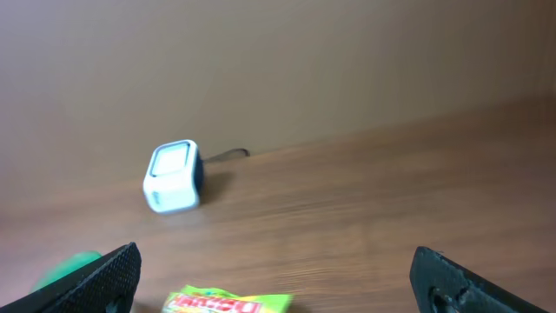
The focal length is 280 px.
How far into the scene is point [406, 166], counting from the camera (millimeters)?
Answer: Seen from the camera, point [406, 166] lies at a depth of 458 millimeters.
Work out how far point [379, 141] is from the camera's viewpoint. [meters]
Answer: The range from the camera to point [379, 141] is 0.562 meters.
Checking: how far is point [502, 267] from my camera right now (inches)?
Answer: Along the camera's viewing axis, point [502, 267] is 10.5 inches out.
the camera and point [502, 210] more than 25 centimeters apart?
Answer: Yes
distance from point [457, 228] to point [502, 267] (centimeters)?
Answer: The vector from point [457, 228] to point [502, 267] has a length of 6.0 centimeters.
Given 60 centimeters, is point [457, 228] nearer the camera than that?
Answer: Yes
